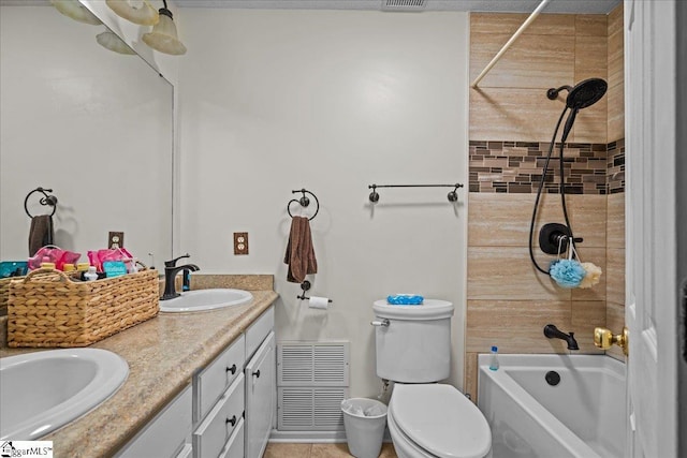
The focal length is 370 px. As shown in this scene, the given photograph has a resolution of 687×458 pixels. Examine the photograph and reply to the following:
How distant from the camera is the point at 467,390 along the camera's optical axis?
2117 millimetres

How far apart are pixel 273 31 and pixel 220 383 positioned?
1.89m

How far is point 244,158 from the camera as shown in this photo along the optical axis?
2.14 metres

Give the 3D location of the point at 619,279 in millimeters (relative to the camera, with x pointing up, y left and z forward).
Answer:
(-279, -1529, 2051)

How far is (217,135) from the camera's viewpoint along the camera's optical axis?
84.4 inches

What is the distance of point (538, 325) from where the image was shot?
213cm

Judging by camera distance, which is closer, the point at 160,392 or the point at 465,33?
the point at 160,392

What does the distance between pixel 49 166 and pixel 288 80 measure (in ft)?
4.35

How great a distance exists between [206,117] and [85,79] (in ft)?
2.61

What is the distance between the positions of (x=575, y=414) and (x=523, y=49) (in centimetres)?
207

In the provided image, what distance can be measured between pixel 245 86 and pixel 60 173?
3.88 feet

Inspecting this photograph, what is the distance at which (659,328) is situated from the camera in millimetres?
416

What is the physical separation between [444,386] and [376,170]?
3.93ft

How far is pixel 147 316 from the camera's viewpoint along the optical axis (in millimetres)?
1329

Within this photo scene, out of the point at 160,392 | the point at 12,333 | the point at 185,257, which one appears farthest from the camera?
the point at 185,257

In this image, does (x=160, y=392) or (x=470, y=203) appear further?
(x=470, y=203)

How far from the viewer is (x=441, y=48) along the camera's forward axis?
84.4 inches

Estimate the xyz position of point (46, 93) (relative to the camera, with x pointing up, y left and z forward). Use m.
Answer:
(0.42, 0.93, 1.16)

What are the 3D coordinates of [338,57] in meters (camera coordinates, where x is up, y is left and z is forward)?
(0.99, 0.03, 2.14)

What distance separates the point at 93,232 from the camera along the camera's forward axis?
140 cm

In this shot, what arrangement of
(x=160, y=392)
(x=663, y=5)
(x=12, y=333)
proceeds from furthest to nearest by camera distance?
1. (x=12, y=333)
2. (x=160, y=392)
3. (x=663, y=5)

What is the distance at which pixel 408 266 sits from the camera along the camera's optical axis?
2.14 m
